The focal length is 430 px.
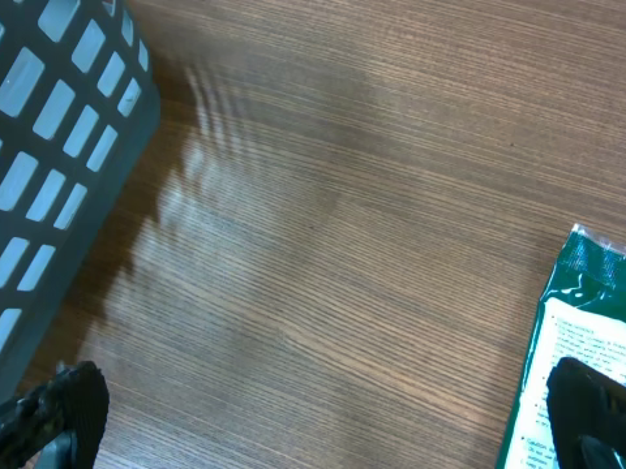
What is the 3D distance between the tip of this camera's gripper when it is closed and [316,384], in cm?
16.5

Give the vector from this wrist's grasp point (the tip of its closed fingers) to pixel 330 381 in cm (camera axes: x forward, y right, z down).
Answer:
(15.4, 0.8, 5.3)

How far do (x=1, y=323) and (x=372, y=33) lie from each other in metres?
0.291

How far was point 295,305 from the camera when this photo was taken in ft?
0.862

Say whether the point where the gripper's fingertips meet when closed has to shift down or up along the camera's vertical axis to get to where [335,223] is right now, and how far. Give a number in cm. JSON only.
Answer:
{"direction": "up", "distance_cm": 4.1}

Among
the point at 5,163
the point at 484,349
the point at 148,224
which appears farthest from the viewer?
the point at 148,224

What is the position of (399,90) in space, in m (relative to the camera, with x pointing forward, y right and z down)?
(0.290, 0.060, -0.099)

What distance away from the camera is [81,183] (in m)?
0.238

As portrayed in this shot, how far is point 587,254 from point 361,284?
13.4cm

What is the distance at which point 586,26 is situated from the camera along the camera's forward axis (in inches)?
11.26

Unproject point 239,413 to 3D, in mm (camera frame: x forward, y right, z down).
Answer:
(251, -43, 106)

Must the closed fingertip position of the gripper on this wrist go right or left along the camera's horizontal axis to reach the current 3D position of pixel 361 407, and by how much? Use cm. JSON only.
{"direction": "right", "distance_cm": 2.6}

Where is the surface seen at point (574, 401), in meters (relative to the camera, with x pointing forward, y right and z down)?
(0.080, 0.051, 0.033)

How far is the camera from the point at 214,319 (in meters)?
0.267

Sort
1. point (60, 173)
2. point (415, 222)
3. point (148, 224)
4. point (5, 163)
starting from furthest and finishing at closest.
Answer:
point (148, 224), point (415, 222), point (60, 173), point (5, 163)

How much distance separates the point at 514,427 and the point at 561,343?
5.3 centimetres

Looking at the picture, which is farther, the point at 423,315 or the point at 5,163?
the point at 423,315

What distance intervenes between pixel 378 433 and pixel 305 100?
21.9cm

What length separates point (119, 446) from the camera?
0.255 m

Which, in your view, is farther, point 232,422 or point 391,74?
point 391,74

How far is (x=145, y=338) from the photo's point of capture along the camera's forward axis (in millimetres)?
269

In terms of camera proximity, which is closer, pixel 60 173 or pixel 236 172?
pixel 60 173

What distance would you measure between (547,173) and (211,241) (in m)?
0.220

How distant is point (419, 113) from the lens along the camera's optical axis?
0.284 meters

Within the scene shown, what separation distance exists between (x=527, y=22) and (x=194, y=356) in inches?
12.56

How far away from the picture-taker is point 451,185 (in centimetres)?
27.0

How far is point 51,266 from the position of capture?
24.5cm
